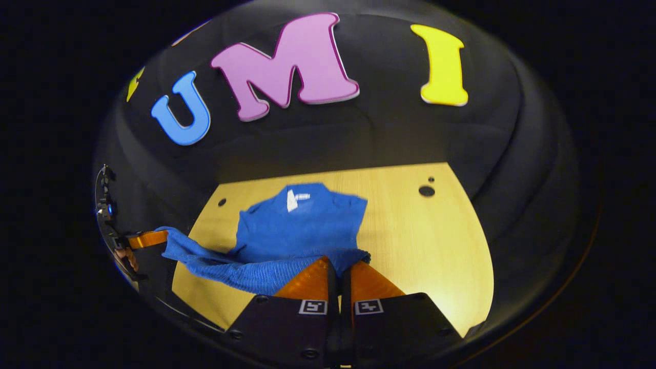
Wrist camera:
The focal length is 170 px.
### Which has the larger depth value, pixel (421, 204) or pixel (266, 186)?
Pixel (266, 186).

### Find the real distance, not the image one, between pixel (432, 163) and pixel (247, 201). Answer in millimetres.
About 791 millimeters.

### Between pixel (432, 163) and pixel (247, 201), which is further from where the shot was taken?
Pixel (247, 201).

### What is the Euclidean distance between pixel (365, 167) and pixel (361, 232)? Answer in millimetres.
About 297 millimeters.

### Tell me the distance between the camera and pixel (365, 167). Answer in millimetres.
About 613 millimeters.

### depth from camera for pixel (337, 217)
Answer in millimetres.
About 472 millimeters.

